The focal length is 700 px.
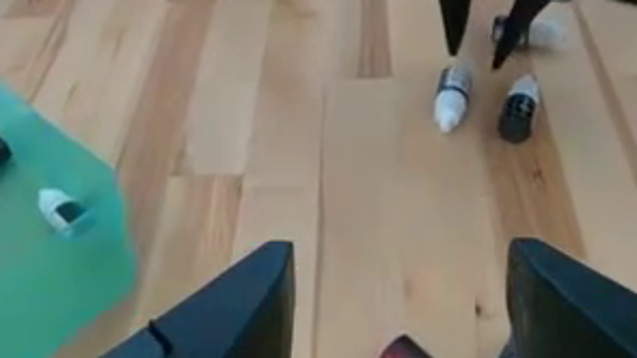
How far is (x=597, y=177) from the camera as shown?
1.217 feet

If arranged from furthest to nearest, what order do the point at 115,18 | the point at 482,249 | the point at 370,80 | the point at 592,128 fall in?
the point at 115,18
the point at 370,80
the point at 592,128
the point at 482,249

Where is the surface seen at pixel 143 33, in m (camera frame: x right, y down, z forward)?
(-0.130, -0.109, 0.523)

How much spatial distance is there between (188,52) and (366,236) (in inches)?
8.45

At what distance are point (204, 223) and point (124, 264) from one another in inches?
2.10

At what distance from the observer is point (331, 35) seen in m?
0.493

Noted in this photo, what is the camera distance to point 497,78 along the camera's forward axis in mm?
438

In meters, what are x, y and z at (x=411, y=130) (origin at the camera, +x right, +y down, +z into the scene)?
(0.056, -0.029, 0.415)

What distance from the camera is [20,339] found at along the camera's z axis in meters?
0.316

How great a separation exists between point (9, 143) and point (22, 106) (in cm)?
7.0

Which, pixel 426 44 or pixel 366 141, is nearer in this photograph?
pixel 366 141

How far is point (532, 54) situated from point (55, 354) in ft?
1.090

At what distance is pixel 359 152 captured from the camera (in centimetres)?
40.6

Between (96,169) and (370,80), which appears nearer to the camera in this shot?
(96,169)

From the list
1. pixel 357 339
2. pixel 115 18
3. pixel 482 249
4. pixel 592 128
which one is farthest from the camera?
pixel 115 18

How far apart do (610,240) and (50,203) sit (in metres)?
0.294

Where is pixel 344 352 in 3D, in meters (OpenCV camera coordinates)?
(0.012, 0.078, 0.317)

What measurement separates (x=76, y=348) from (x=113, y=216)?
0.224 feet

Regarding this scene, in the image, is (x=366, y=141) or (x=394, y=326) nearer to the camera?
(x=394, y=326)

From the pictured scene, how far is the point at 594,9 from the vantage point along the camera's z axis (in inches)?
18.87

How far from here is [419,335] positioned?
1.045 ft

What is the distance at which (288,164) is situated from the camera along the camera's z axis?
40.6 centimetres

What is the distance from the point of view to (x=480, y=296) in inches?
12.96
